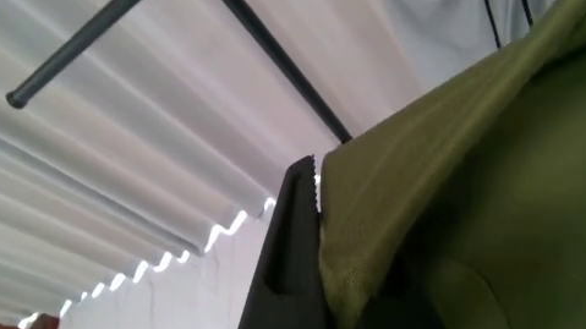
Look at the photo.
**How far does the camera sit from the spot at column 96, row 269? No need to be exact.**
~2.0 m

**camera to the spot at column 60, row 12 distance pls
No need to be exact.**
~1.1 m

**Next, the distance between the spot at column 55, row 234 and the spot at column 96, row 269. No need to be exact.**
~0.3 m

